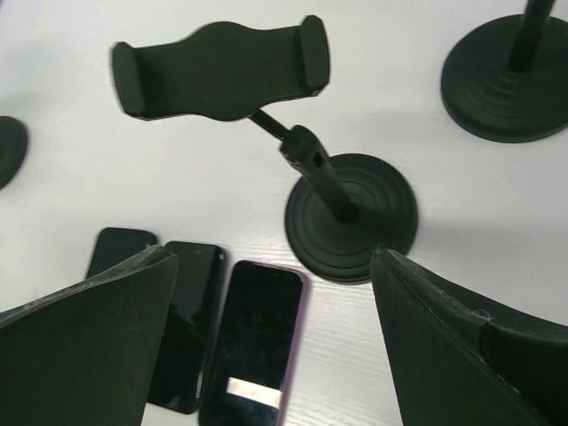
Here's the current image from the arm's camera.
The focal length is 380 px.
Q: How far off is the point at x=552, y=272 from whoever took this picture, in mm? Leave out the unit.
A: 271
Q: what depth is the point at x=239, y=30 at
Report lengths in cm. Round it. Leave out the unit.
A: 14
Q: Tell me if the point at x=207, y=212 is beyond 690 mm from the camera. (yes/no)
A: no
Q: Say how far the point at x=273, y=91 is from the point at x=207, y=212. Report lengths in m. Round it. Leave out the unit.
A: 0.25
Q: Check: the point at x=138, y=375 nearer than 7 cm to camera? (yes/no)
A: no
